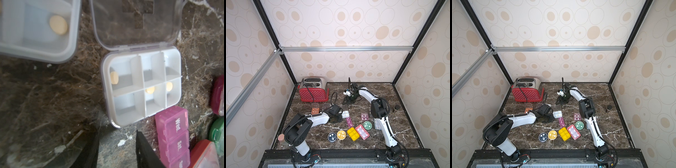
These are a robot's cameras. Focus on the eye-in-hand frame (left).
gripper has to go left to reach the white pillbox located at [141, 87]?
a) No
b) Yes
a)
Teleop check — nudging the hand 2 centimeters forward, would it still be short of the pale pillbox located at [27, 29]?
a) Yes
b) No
b)
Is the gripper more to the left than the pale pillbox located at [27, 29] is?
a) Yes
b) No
b)
